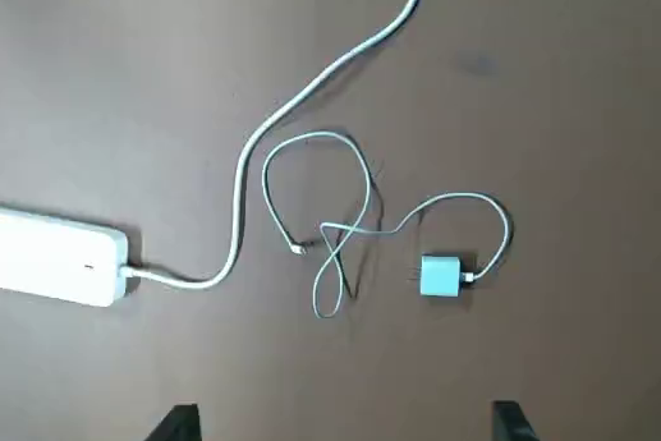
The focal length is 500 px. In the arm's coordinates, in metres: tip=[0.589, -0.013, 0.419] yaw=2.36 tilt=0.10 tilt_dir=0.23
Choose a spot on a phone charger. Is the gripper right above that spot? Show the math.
Phone charger: pixel (440, 278)
Spot straight below the gripper: (391, 207)
Offset right in the image ≈ 0.055 m
Offset up in the image ≈ -0.075 m
Image right, in the arm's axes = (cos(yaw), sin(yaw)) = (cos(2.36), sin(2.36)) = (-0.710, 0.704)
Image up, in the arm's axes = (-sin(yaw), cos(yaw)) = (-0.704, -0.710)
Move = offset right × image right + offset up × image up = 0.055 × (-0.710, 0.704) + (-0.075) × (-0.704, -0.710) = (0.014, 0.092) m
Target = tip + move = (0.589, -0.013) + (0.014, 0.092) = (0.603, 0.079) m
Length of the move = √(0.014² + 0.092²) = 0.093 m
Lined up (within 0.02 m)? 0.093 ≥ 0.02, so no
